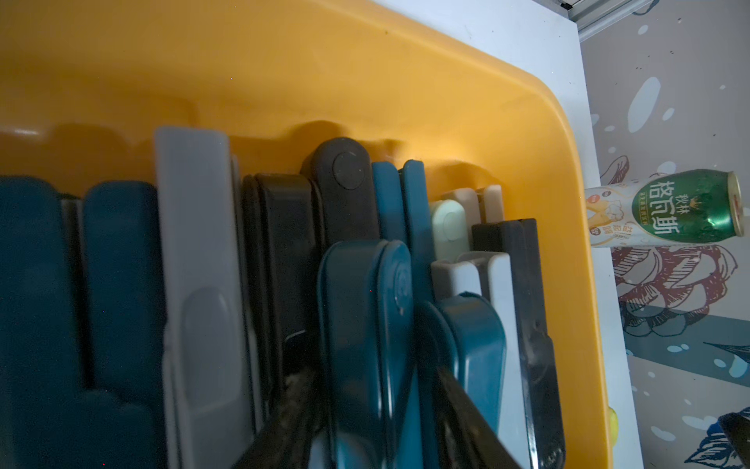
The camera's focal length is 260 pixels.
Q: In the wrist camera image, what side-to-side and up-down translation aligns the tool tip with the can?
A: right by 0.271 m and up by 0.000 m
